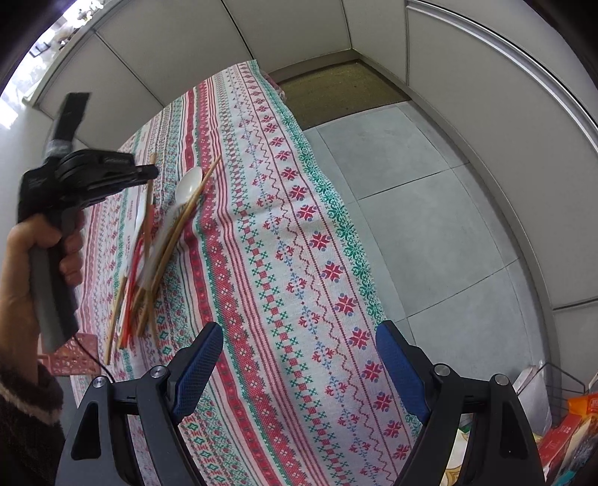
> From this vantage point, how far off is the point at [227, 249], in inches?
About 8.4 inches from the camera.
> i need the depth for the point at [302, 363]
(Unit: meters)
I'd say 0.172 meters.
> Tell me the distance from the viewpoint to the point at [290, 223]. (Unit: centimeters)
It's 19.7 centimeters away.
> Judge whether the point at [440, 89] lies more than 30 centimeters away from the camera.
Yes
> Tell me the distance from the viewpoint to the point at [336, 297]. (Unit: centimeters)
Depth: 17.6 centimeters.
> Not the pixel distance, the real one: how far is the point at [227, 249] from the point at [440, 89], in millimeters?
It's about 634 millimeters.
